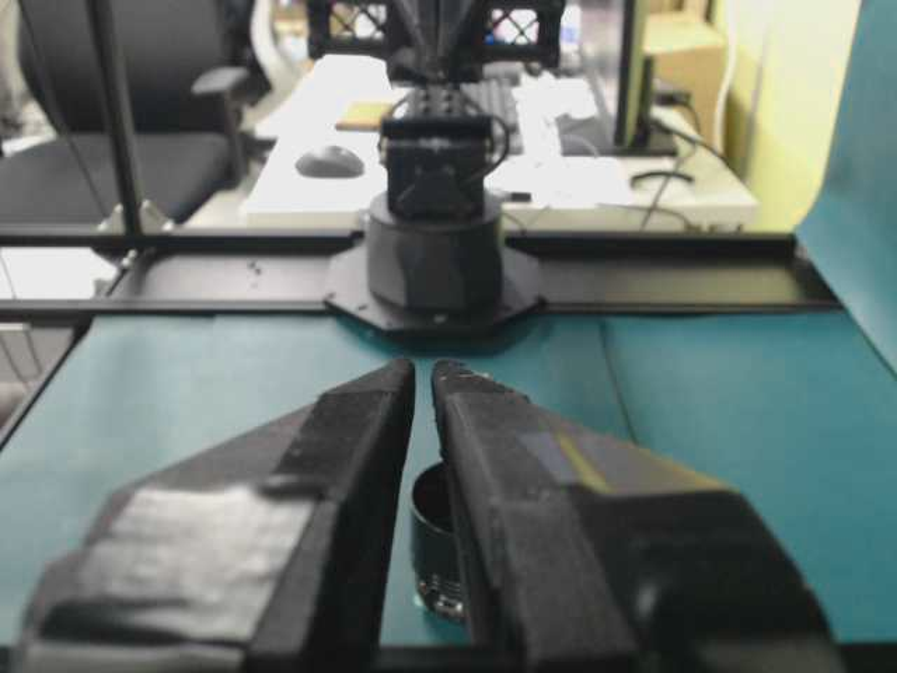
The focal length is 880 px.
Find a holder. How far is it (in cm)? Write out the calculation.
Pixel: (442, 554)
Edges: (422, 471), (442, 615)
Size in pixels = √((442 - 422)² + (615 - 471)²) = 145 px
Actual size ≈ 8.1 cm
Distance from the camera = focal length × actual size / size in pixels = 880 × 8.1 / 145 = 49.2 cm
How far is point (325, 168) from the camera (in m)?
1.242
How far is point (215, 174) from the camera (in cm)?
195.8
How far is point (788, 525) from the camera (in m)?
0.565
